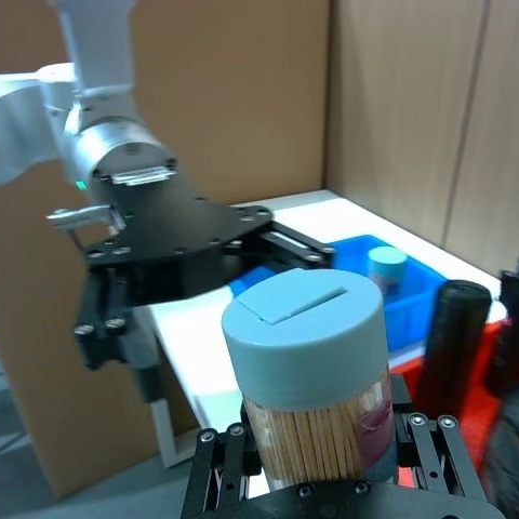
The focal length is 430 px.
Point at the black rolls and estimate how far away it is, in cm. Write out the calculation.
Position in the image: (455, 338)
Opposite edges: (427, 344), (475, 355)
Size in the image = sqrt((475 - 427)^2 + (355 - 344)^2) = 49 px
True size: about 3.8 cm
Depth = focal length * true size / size in the image = 430 * 3.8 / 49 = 33.3 cm
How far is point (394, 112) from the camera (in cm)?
78.4
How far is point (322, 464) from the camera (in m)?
0.112
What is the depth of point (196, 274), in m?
0.190
